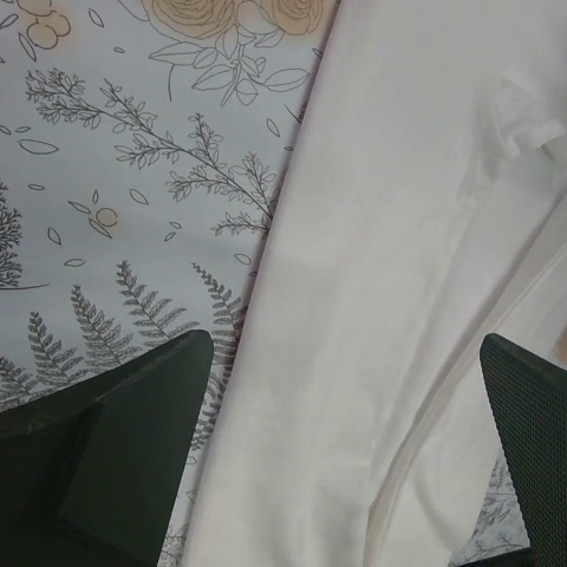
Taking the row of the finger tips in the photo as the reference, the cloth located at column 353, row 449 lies below it.
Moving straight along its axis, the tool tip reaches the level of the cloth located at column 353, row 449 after 0.027 m.
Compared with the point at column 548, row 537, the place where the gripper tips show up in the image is higher.
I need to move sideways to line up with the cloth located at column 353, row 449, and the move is 0.006 m to the right.
